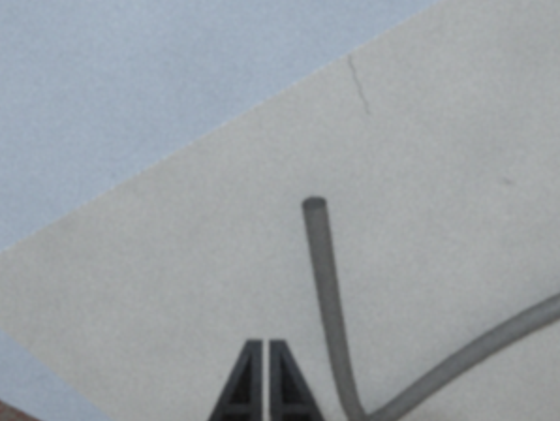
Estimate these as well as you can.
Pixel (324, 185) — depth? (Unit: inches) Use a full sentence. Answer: The distance from the camera to pixel (324, 185) is 5.3 inches.
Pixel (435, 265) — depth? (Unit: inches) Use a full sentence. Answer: The distance from the camera to pixel (435, 265) is 5.9 inches.
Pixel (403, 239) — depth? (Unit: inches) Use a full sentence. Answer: The distance from the camera to pixel (403, 239) is 5.7 inches.
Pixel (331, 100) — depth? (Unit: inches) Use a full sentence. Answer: The distance from the camera to pixel (331, 100) is 4.9 inches.
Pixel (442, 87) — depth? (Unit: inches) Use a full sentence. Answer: The distance from the camera to pixel (442, 87) is 4.9 inches.
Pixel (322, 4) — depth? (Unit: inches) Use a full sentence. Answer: The distance from the camera to pixel (322, 4) is 4.5 inches.
